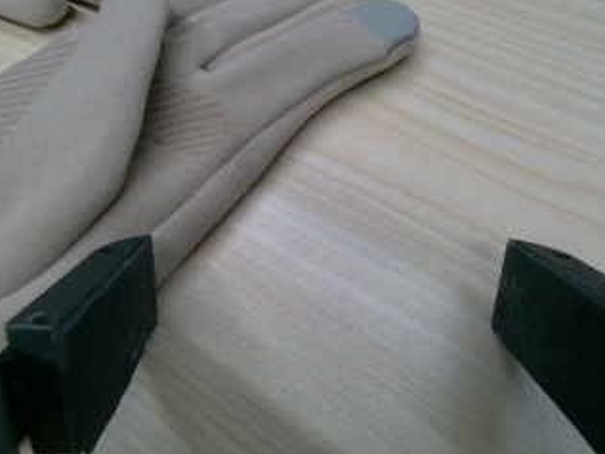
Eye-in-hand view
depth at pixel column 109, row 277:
0.07 metres
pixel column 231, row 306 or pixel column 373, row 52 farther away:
Pixel column 373, row 52
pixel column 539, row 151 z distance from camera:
0.13 metres
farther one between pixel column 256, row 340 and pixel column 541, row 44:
Pixel column 541, row 44
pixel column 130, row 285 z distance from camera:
0.08 metres
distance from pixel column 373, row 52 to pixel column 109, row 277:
0.11 metres
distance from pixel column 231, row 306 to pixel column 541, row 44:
0.14 metres
